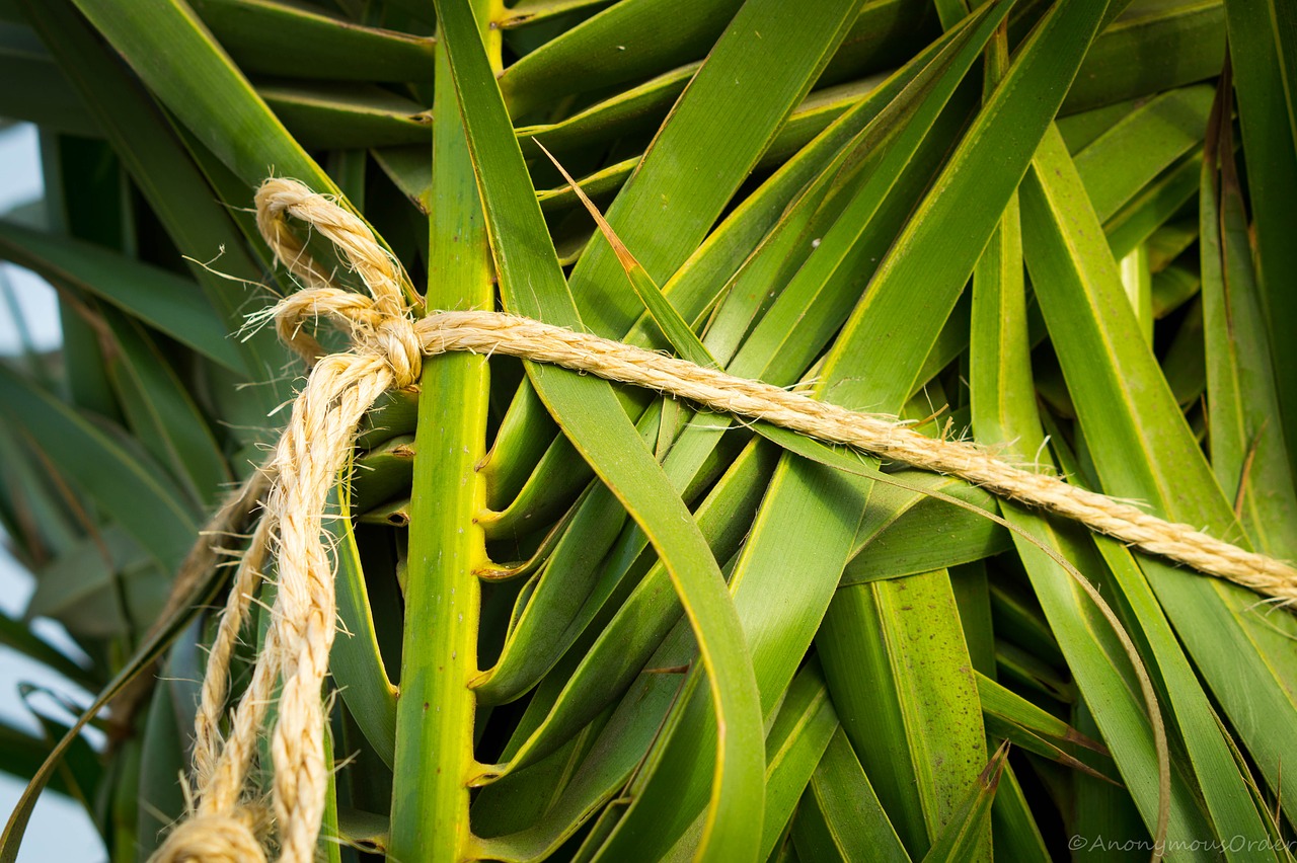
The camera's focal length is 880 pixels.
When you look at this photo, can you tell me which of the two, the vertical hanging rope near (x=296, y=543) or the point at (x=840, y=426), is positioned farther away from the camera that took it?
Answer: the point at (x=840, y=426)
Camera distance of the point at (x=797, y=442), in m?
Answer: approximately 0.264 m
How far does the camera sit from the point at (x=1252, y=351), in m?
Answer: approximately 0.318 m
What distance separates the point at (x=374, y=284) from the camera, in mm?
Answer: approximately 262 mm
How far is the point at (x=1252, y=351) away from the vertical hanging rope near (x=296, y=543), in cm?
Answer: approximately 32.8 cm
